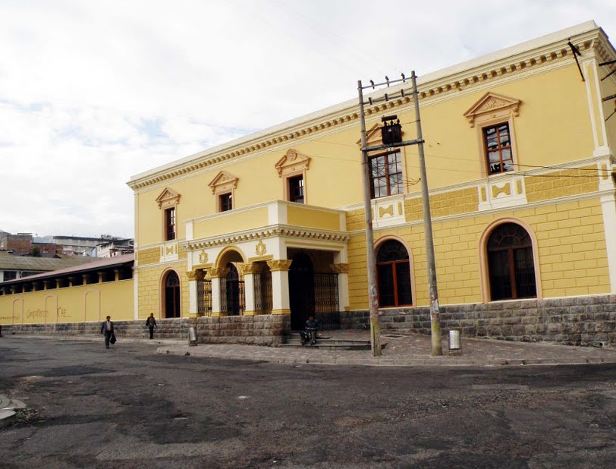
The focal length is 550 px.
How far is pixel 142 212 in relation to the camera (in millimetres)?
32134

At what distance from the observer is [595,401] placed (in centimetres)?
802

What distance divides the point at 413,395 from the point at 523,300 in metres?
10.2

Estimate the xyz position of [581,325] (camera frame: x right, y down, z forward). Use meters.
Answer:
(8.19, 2.71, 16.50)

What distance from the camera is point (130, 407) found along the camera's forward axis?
8827mm

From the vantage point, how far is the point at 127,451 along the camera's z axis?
238 inches

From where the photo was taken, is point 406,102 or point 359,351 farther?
point 406,102

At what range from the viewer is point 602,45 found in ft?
56.4

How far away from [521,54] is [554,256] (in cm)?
679

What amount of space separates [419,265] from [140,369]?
415 inches

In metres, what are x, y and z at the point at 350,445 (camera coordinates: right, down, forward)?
(0.45, 2.26, 5.97)

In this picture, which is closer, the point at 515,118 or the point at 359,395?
the point at 359,395

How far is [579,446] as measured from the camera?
5.63 m

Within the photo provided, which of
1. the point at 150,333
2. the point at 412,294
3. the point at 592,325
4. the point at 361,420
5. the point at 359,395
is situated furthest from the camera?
the point at 150,333

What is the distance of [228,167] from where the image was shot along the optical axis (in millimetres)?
27599

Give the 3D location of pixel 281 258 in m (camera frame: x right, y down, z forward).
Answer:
(-0.95, 0.86, 20.10)

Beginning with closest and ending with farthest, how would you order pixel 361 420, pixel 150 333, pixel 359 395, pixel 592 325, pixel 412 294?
pixel 361 420 → pixel 359 395 → pixel 592 325 → pixel 412 294 → pixel 150 333

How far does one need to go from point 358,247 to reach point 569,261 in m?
8.14

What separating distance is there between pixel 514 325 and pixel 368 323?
5.75 m

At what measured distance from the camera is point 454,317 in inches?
751

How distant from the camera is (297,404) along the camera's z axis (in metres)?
8.65

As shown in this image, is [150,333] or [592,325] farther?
[150,333]

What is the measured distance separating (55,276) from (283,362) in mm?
25402
